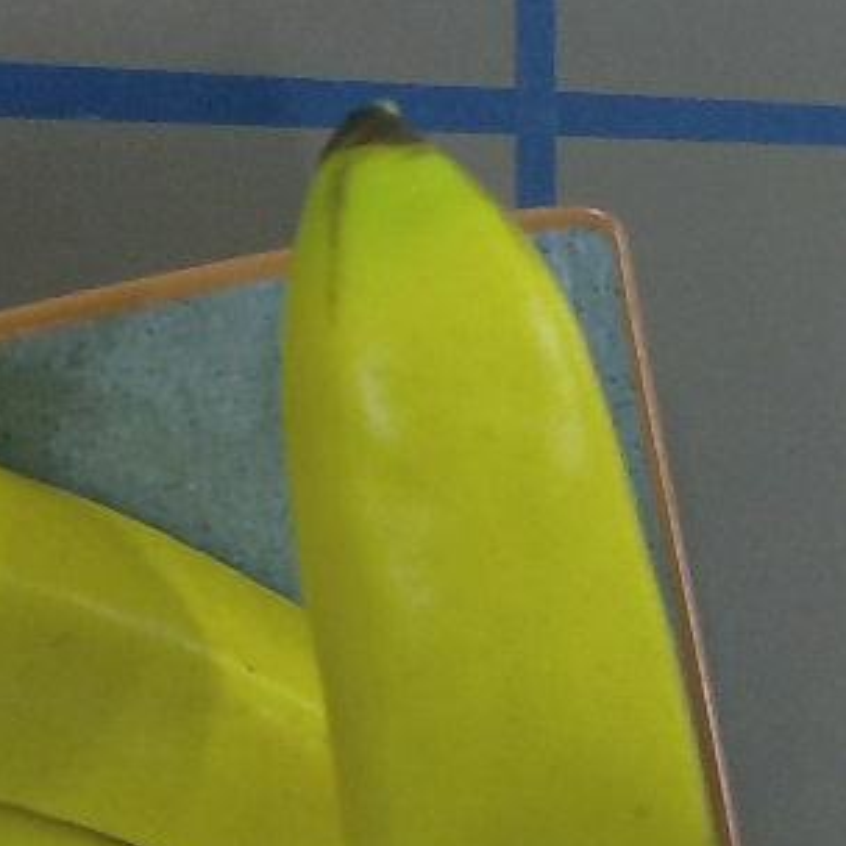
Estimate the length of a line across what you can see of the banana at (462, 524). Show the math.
True size ≈ 3.3 cm
Endpoints: (301, 550), (634, 498)
Size in the image = √((634 - 301)² + (550 - 498)²) = 337 px
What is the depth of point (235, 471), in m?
0.214
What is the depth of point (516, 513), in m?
0.121
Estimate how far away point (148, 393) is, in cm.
19.9
